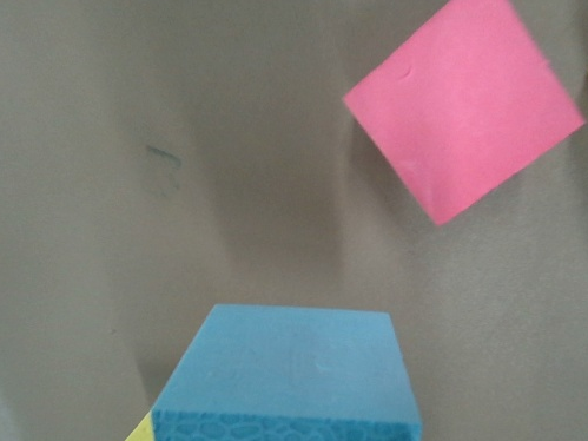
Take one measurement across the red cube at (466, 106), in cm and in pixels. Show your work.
Physical size: about 5.8 cm
Edges: (413, 34), (514, 172)
Apparent size = sqrt((514 - 413)^2 + (172 - 34)^2) = 171 px
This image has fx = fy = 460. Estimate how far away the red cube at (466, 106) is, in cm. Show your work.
Depth = focal length * physical size / apparent size = 460 * 5.8 / 171 = 15.6 cm
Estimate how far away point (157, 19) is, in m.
0.216
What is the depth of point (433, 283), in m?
0.243
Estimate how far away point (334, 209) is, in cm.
23.7
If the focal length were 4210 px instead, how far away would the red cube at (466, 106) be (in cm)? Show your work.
Depth = focal length * physical size / apparent size = 4210 * 5.8 / 171 = 142.8 cm
